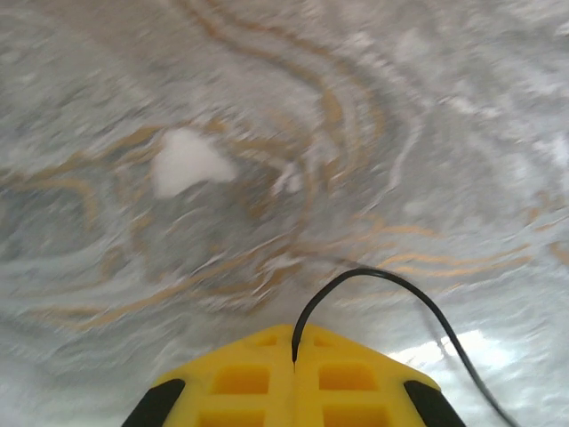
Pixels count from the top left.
Tell me the distance from the viewpoint to the surface at column 441, row 174. Answer in a sentence.
I'd estimate 0.097 meters.
Tell me the distance from the viewpoint to the surface at column 354, row 187. Answer in a sentence.
I'd estimate 0.096 meters.
Tell me the distance from the viewpoint to the surface at column 273, row 179. Answer in a sentence.
I'd estimate 0.095 meters.
Tell me the distance from the viewpoint to the surface at column 172, row 346. Answer in a sentence.
I'd estimate 0.096 meters.
Tell me the distance from the viewpoint to the surface at column 188, row 118. Answer in a sentence.
I'd estimate 0.093 meters.
Tell me the distance from the viewpoint to the surface at column 212, row 374. Answer in a sentence.
I'd estimate 0.066 meters.
